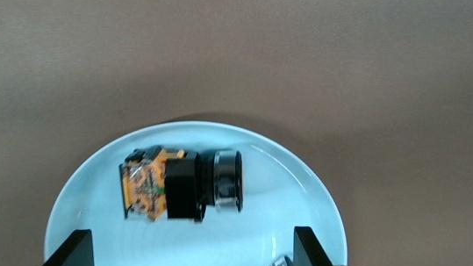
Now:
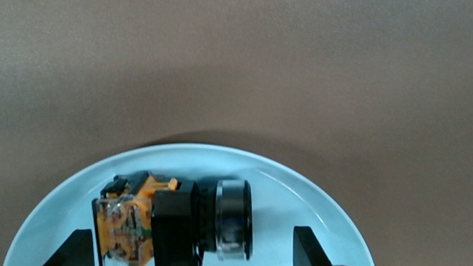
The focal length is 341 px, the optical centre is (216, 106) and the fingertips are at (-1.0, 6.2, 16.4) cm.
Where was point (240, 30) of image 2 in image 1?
[232, 32]
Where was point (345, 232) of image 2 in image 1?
[320, 196]
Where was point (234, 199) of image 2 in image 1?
[228, 165]
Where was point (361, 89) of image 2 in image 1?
[331, 79]
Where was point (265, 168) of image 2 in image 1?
[255, 142]
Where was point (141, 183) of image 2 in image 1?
[156, 153]
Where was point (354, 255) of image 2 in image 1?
[326, 213]
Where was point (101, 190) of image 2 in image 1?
[125, 159]
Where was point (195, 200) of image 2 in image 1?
[197, 166]
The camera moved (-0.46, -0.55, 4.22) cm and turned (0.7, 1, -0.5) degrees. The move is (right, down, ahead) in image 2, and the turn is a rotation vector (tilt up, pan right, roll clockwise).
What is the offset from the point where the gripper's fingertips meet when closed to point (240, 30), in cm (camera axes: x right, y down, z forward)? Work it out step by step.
Match in image 1: (232, 32)
Lens distortion: small
Without the rotation = (232, 32) rotated by (-0.7, -1, 0.5) degrees = (227, 37)
Disparity in x = 227 - 240 = -13 px
Pixels from centre = 227 - 216 = 11 px
Depth = (focal length * move right - pixels from centre * move ahead) / disparity = (341 * (-0.46) - 11 * 4.22) / (-13) = (-156.86 - 46.42) / (-13) = -203.28 / (-13) = 15.6 cm
Right of the camera = (x - centre x) * depth / focal length = (240 - 216) * 15.6 / 341 = 1.1 cm
Down from the camera = (y - centre y) * depth / focal length = (30 - 106) * 15.6 / 341 = -3.5 cm
Offset = (right, down, depth) - fingertips = (1.1, -3.5, 15.6) - (-1.0, 6.2, 16.4) = (2.1, -9.7, -0.8) cm
Between the fingers? no
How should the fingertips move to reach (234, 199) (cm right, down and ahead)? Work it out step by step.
Match in image 1: (228, 165)
Lens distortion: small
Without the rotation = (228, 165) rotated by (-0.7, -1, 0.5) degrees = (222, 169)
Disparity in y = 169 - 199 = -30 px
Pixels from centre = 169 - 106 = 63 px
Depth = (focal length * move down - pixels from centre * move ahead) / disparity = (341 * (-0.55) - 63 * 4.22) / (-30) = (-187.55 - 265.86) / (-30) = -453.41 / (-30) = 15.1 cm
Right of the camera = (x - centre x) * depth / focal length = (234 - 216) * 15.1 / 341 = 0.8 cm
Down from the camera = (y - centre y) * depth / focal length = (199 - 106) * 15.1 / 341 = 4.1 cm
Offset = (right, down, depth) - fingertips = (0.8, 4.1, 15.1) - (-1.0, 6.2, 16.4) = (1.8, -2.1, -1.3) cm
Between the fingers? no
